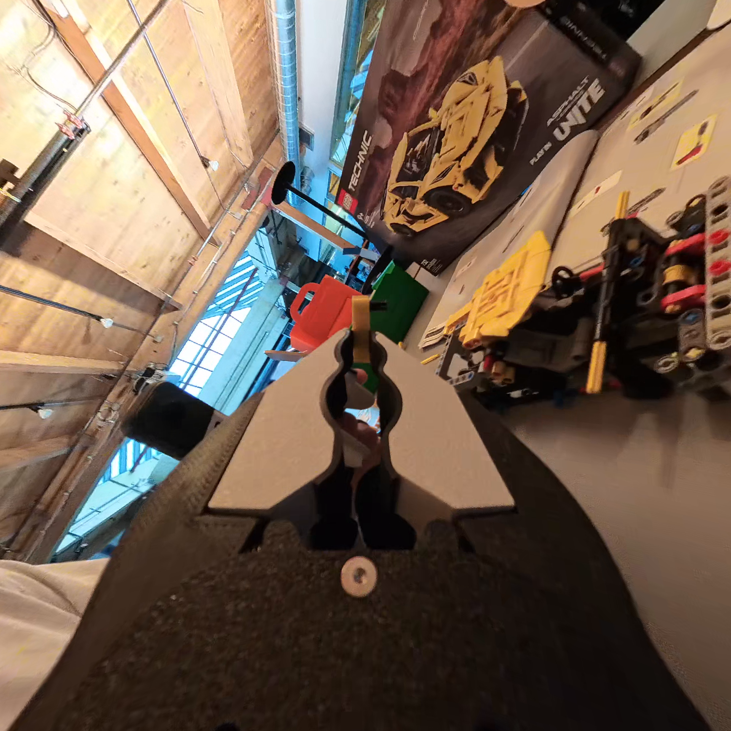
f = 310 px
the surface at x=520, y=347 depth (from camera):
0.6 feet.
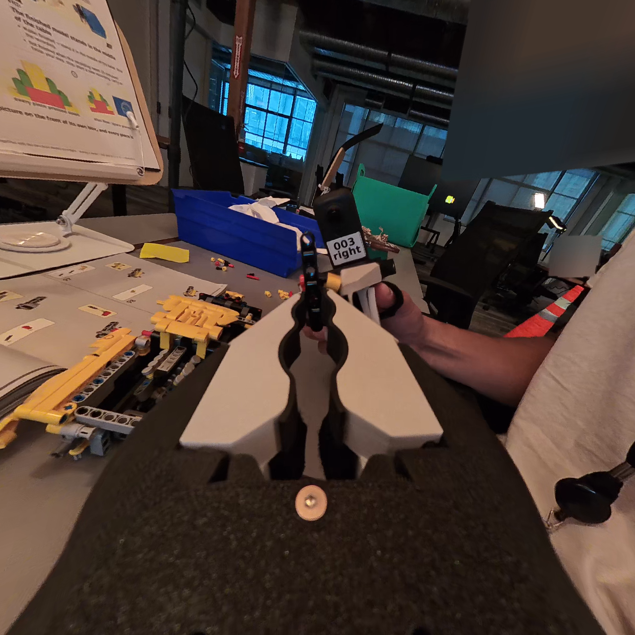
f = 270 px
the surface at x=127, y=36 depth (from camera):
11.3 feet.
